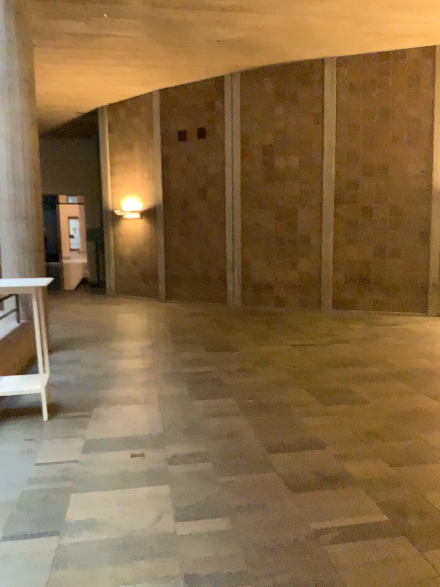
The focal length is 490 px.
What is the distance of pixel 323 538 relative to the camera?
2.51 meters

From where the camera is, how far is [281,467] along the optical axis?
327cm

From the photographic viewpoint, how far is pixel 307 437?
3729mm

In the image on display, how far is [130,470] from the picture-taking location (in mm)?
3254

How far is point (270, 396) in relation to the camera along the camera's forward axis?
4.66 meters

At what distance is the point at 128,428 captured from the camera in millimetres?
3918

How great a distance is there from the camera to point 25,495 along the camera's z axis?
2.96 meters

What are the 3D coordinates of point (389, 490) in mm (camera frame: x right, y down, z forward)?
(1026, 1225, 2947)

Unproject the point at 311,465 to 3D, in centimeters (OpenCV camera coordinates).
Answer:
(62, 120, 329)

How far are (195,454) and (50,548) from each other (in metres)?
1.23

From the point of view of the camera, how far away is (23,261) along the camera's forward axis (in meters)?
4.34

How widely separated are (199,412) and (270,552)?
1.92m

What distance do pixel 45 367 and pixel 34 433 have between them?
0.72 meters

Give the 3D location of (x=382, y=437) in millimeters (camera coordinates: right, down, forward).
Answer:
(1240, 1143, 3711)

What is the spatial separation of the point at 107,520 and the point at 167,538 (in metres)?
0.38

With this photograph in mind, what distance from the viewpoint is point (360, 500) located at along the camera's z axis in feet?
9.37
